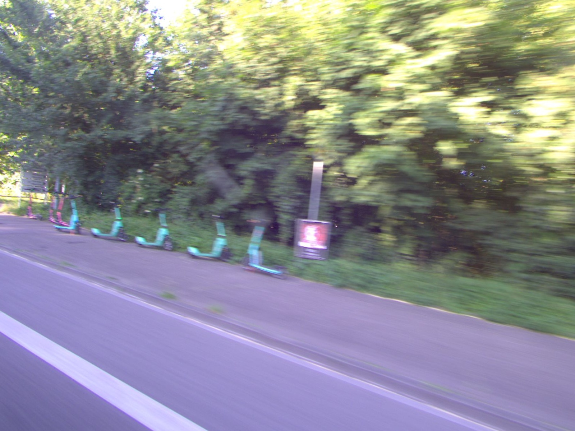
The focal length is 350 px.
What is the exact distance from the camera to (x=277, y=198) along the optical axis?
10.4 m

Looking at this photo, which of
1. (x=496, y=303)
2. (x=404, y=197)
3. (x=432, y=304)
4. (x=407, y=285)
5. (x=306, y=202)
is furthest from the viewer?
(x=306, y=202)

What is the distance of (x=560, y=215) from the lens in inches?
245

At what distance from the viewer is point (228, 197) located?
10.9 metres

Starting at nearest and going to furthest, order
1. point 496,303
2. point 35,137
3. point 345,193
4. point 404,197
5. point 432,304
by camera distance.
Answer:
point 496,303
point 432,304
point 404,197
point 345,193
point 35,137

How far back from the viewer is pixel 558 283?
6.66 m

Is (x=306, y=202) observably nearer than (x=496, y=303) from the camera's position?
No

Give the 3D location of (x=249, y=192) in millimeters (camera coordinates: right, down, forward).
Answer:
(-1125, -664, 10637)

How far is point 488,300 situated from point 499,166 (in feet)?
7.94

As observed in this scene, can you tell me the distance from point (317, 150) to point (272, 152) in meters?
2.15

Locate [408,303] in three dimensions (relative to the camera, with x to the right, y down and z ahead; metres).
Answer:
(2.33, 1.63, 6.71)

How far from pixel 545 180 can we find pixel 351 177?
411 centimetres

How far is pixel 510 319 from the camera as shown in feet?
19.0

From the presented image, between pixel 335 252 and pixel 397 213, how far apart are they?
101 inches

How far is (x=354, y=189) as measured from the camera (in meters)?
8.69

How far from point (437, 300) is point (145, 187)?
10.8 metres

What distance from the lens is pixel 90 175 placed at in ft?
48.1

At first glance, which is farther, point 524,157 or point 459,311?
point 459,311

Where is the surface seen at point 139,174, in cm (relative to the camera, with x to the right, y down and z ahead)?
(-585, -157, 1430)

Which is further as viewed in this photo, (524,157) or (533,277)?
(533,277)

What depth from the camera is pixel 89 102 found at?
12901 millimetres

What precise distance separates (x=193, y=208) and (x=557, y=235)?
34.1ft

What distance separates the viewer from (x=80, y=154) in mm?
13934
